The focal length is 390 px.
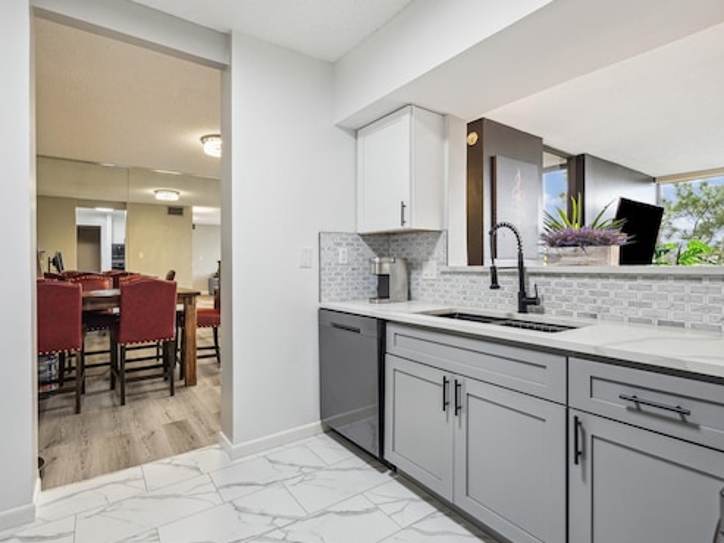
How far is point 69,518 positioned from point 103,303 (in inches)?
72.2

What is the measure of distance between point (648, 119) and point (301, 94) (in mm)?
3268

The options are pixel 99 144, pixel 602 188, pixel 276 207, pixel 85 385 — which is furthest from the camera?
pixel 602 188

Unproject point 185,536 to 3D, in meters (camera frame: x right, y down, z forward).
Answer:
(-0.74, 1.10, 1.57)

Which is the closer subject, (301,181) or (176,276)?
(301,181)

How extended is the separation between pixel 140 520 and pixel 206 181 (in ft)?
17.6

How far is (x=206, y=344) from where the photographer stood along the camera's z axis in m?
5.31

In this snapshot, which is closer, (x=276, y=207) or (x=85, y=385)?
(x=276, y=207)

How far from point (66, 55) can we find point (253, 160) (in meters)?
1.52

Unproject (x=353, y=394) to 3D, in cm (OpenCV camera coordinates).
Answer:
(-6, 71, 227)

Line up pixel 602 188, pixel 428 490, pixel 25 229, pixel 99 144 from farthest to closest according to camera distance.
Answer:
pixel 602 188 > pixel 99 144 > pixel 428 490 > pixel 25 229

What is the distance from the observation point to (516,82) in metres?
2.09

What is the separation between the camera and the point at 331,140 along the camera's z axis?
8.62ft

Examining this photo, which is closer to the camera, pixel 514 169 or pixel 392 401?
pixel 392 401

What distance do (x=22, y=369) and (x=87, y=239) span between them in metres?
4.69

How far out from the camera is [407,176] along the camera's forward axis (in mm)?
2347

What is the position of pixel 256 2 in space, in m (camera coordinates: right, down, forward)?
(-0.56, -1.41, 1.96)

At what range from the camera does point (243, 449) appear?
2.22 meters

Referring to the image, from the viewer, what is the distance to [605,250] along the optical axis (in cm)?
201

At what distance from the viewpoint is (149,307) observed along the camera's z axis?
3082mm

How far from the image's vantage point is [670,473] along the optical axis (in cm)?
113

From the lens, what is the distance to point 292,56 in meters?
2.43

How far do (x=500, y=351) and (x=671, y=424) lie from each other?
1.69 feet
